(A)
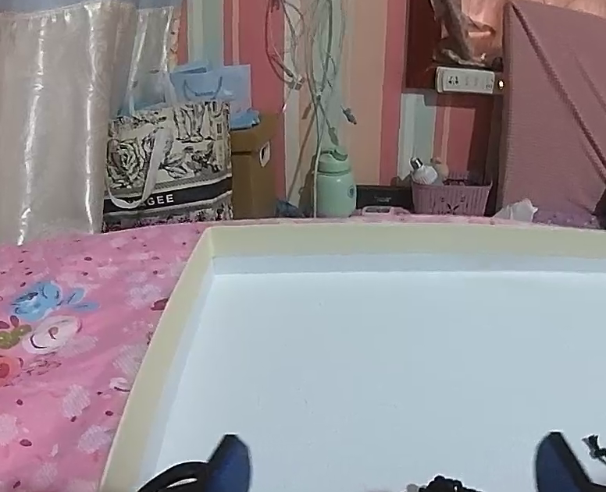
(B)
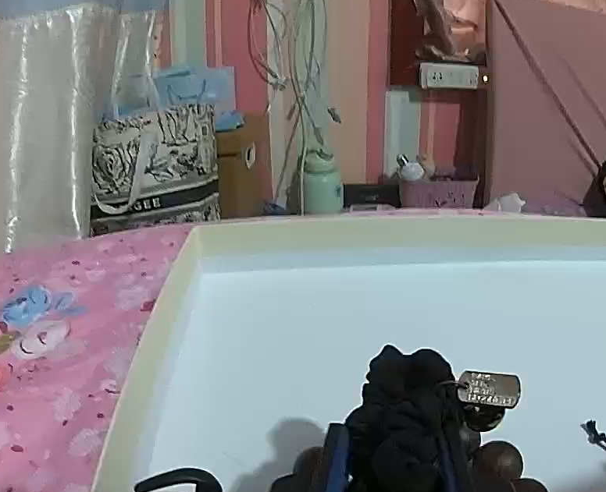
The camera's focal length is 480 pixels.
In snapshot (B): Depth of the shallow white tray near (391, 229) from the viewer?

Approx. 30cm

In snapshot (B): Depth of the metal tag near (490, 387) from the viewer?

Approx. 12cm

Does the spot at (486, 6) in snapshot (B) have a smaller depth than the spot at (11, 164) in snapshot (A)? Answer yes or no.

No

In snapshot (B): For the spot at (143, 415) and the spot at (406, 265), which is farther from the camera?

The spot at (406, 265)

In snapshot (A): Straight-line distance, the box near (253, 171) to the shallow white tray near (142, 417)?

Approx. 85cm

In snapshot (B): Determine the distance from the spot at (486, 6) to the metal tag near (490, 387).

Approx. 114cm

